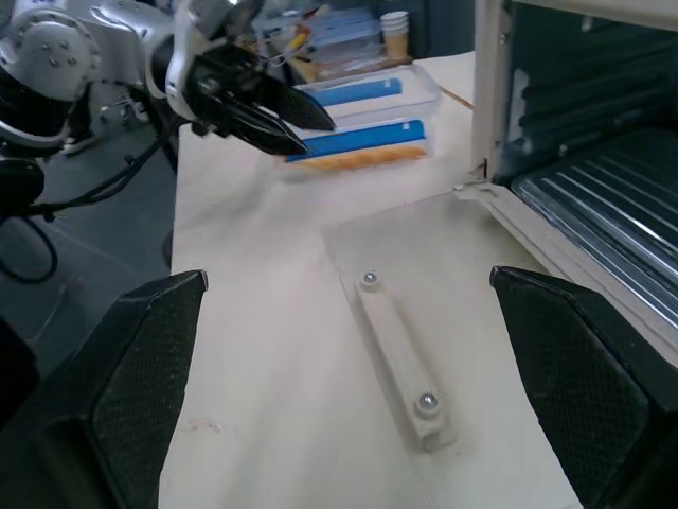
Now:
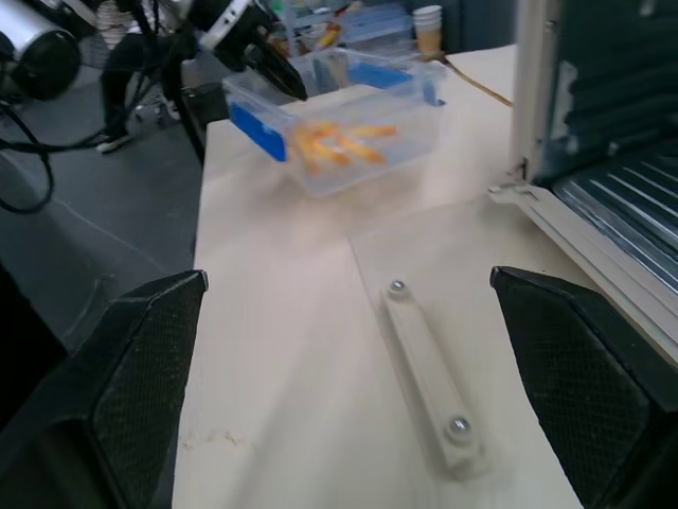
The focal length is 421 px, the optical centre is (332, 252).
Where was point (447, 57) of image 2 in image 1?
[414, 62]
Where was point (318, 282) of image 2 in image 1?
[294, 277]
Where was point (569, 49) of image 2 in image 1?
[520, 58]
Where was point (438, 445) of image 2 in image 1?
[409, 421]
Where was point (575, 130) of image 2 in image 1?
[529, 133]
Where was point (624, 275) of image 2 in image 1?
[571, 262]
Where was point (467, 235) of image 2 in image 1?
[434, 231]
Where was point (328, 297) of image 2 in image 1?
[305, 290]
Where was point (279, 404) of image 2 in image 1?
[260, 391]
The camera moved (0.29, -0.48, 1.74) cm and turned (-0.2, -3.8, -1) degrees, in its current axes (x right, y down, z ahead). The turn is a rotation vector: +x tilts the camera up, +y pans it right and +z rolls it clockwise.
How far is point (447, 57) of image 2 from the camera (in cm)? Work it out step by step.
Same point in image 1: (414, 62)
Lens distortion: small
Without the rotation = (414, 62) rotated by (0.2, 3.8, 1) degrees = (447, 59)
Disparity in y = 59 − 57 = 2 px, too small to triangulate
Depth by eye ≈ 67.8 cm
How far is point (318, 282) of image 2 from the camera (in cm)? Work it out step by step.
Same point in image 1: (294, 277)
Lens distortion: small
Without the rotation = (294, 277) rotated by (0.2, 3.8, 1) degrees = (322, 275)
Disparity in y = 275 − 282 = -7 px, too small to triangulate
Depth by eye ≈ 33.5 cm
